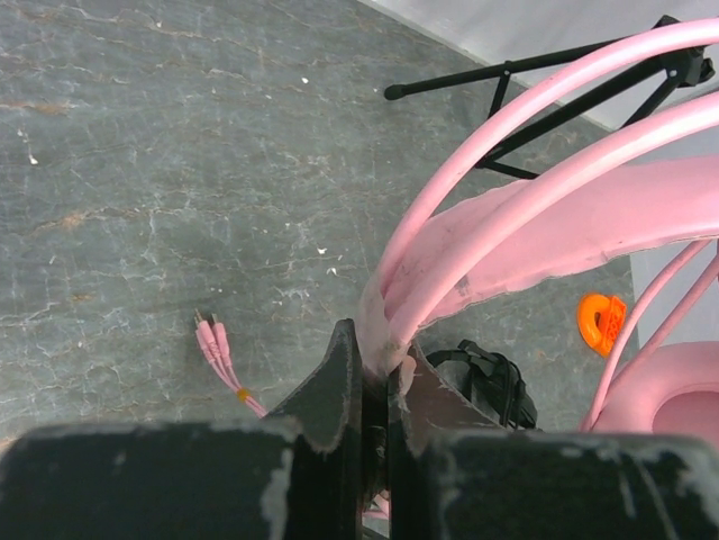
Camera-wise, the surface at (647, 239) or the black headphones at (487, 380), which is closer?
the surface at (647, 239)

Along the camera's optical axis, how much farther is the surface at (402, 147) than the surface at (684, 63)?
8 inches

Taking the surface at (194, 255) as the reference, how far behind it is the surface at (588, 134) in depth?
15 inches

